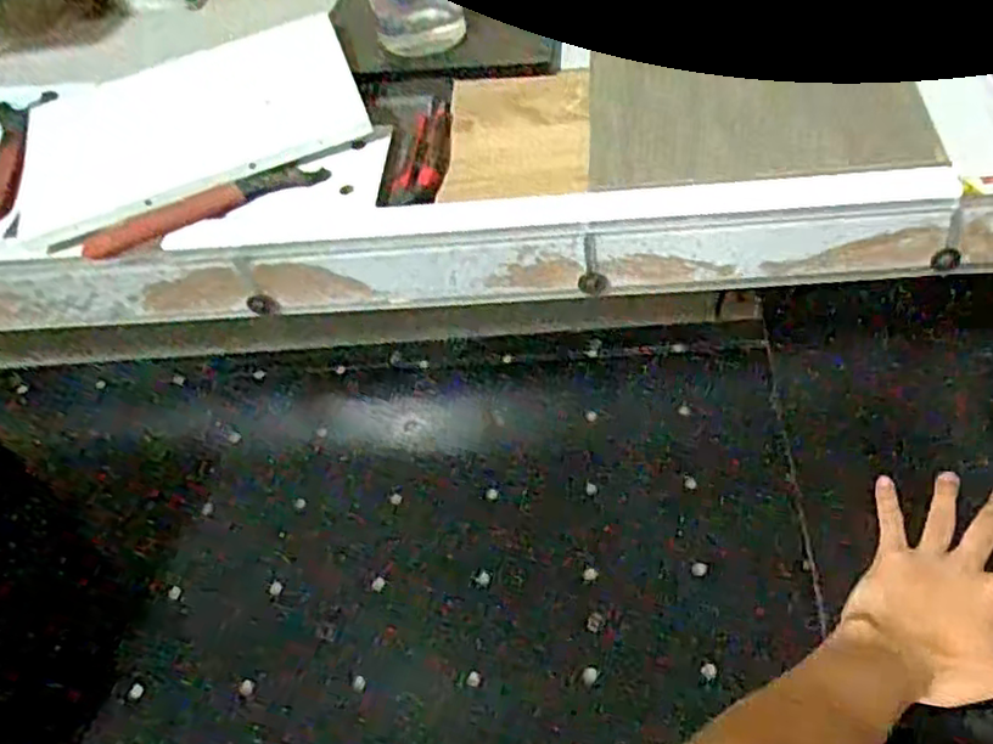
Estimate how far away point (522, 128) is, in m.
0.76
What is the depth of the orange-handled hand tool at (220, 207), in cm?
71.5
